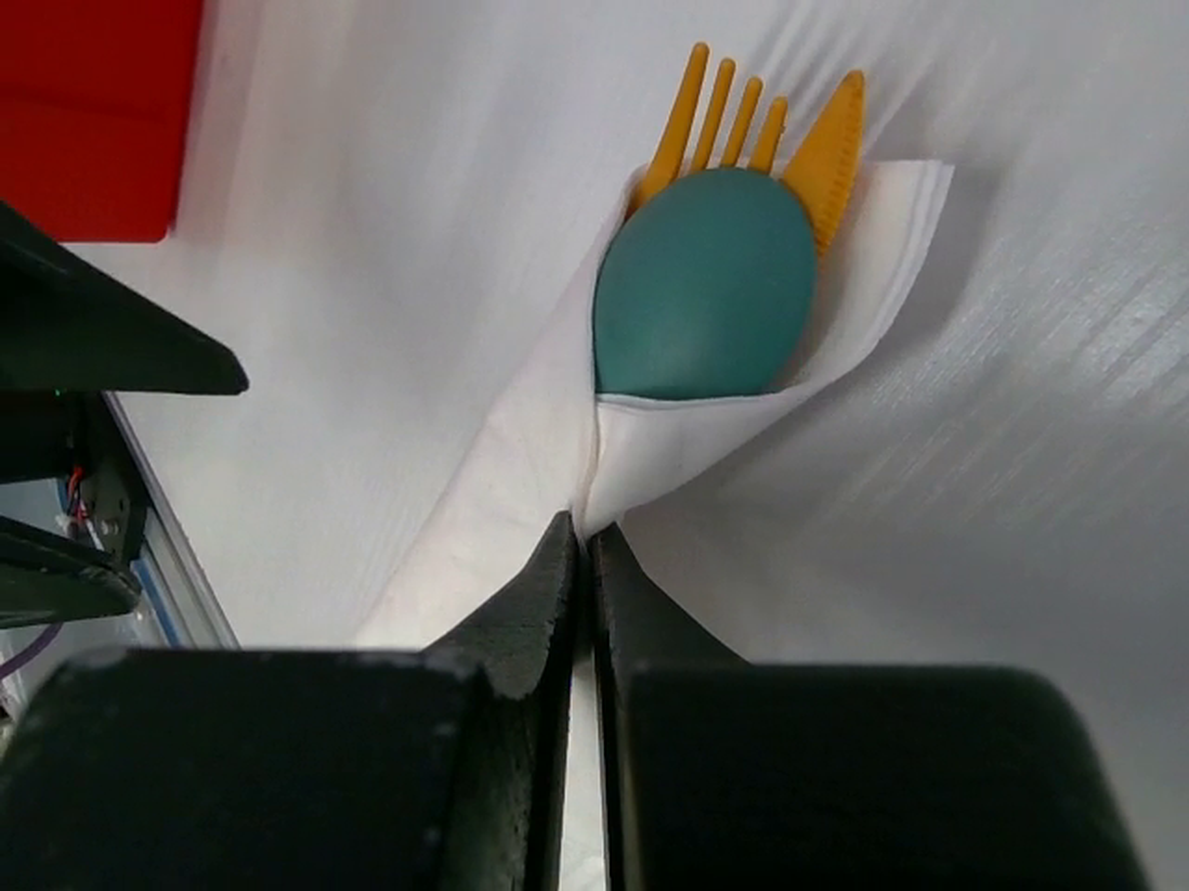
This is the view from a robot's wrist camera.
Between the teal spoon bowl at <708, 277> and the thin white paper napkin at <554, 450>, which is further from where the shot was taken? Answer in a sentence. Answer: The farther one is the thin white paper napkin.
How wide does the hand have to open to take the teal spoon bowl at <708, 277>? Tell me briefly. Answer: Maybe 33 mm.
